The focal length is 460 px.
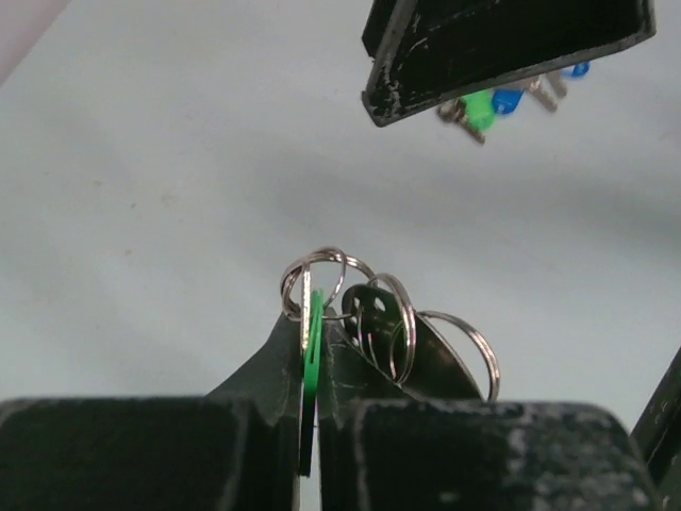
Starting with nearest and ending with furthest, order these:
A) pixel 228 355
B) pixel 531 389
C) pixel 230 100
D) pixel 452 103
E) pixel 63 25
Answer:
1. pixel 531 389
2. pixel 228 355
3. pixel 452 103
4. pixel 230 100
5. pixel 63 25

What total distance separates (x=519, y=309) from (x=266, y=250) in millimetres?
216

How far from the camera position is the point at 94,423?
3.2cm

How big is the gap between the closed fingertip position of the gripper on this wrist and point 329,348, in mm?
48

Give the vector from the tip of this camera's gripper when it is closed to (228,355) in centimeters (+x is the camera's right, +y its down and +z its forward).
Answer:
(-8.7, 6.6, 23.9)

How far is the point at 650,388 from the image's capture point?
341 mm

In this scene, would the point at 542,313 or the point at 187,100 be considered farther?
the point at 187,100

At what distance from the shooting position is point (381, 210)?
0.402 m

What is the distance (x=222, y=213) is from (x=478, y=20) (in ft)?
1.052

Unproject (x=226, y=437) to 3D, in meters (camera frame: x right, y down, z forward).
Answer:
(-0.008, 0.013, 0.032)

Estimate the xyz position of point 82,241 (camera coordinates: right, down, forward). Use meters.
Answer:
(-0.254, -0.014, 0.436)

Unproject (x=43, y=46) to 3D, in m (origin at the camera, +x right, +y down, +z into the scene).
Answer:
(-0.343, -0.241, 0.506)

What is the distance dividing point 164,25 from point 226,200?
0.745 ft

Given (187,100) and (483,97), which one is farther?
(187,100)

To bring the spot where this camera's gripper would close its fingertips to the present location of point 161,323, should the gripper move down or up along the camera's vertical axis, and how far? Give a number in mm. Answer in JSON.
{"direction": "down", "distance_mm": 42}

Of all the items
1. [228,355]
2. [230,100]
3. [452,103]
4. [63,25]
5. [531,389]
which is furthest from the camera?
[63,25]

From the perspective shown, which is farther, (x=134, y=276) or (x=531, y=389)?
(x=134, y=276)

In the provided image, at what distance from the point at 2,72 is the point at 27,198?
0.552 feet

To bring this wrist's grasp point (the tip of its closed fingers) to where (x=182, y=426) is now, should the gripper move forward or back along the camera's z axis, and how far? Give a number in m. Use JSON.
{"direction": "back", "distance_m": 0.117}

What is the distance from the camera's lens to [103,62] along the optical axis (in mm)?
487

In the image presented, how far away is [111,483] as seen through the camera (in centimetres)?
2.9

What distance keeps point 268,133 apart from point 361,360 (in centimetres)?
37.6

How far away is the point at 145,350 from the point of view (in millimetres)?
399

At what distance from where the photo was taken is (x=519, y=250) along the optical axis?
0.378 meters

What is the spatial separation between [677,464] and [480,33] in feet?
1.102

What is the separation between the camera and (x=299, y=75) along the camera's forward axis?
0.448 meters

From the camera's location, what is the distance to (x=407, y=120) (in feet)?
1.377
